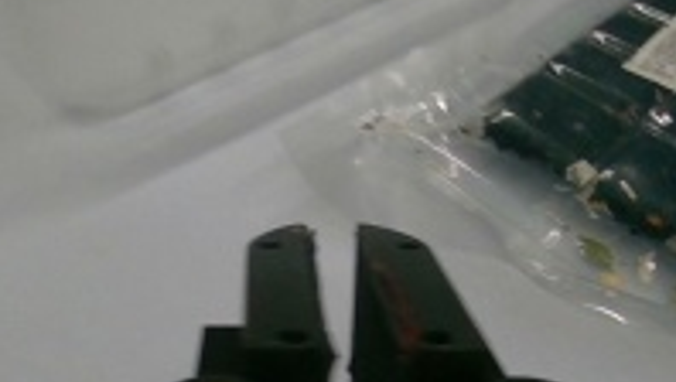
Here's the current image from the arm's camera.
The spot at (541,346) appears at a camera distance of 7.5 inches.
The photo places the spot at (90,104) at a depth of 9.2 inches.
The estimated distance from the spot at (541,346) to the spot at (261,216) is 3.3 inches.
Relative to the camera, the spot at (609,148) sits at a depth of 9.0 inches.
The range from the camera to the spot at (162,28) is 8.9 inches.
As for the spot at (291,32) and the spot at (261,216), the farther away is the spot at (291,32).
